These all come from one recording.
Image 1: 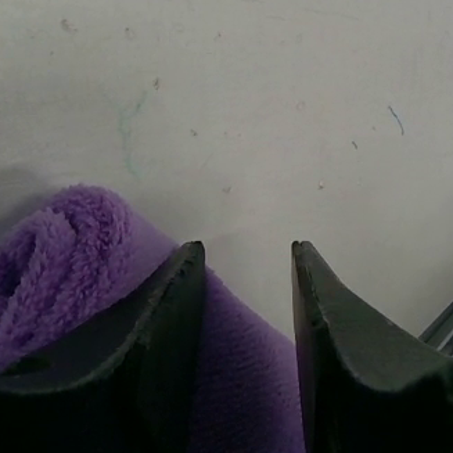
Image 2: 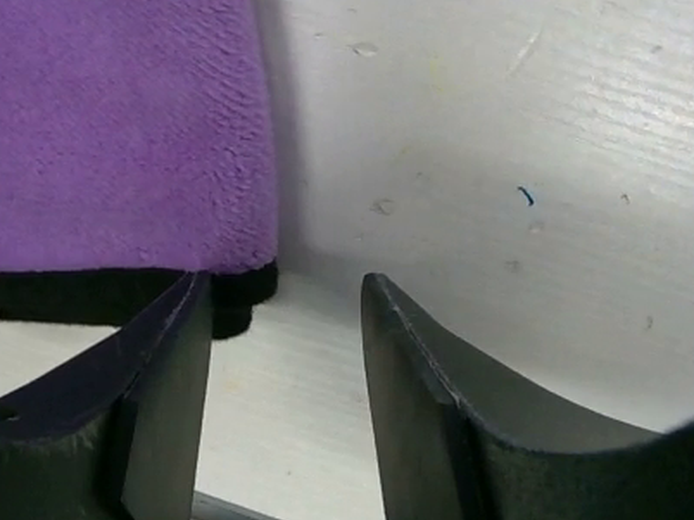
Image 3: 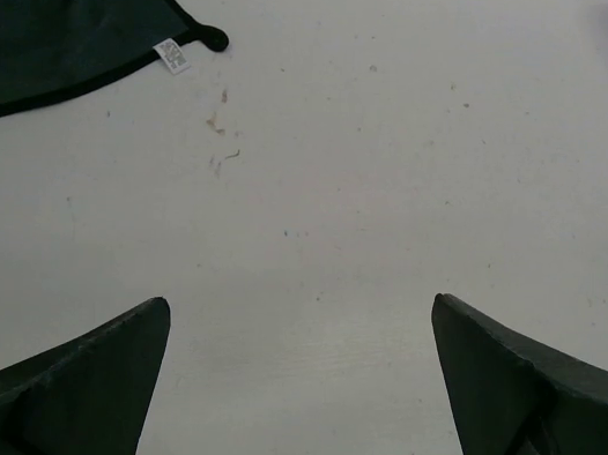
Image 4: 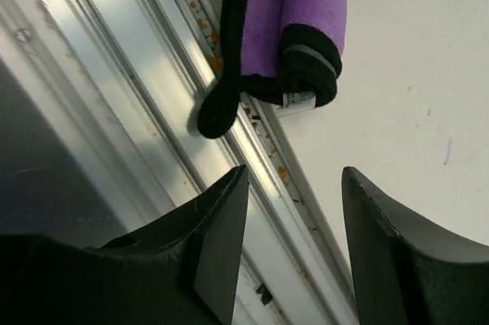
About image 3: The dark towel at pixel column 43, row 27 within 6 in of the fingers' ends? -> No
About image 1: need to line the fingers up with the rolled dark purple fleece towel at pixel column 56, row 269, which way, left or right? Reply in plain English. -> From what I can see, left.
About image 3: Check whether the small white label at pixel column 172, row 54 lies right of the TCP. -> No
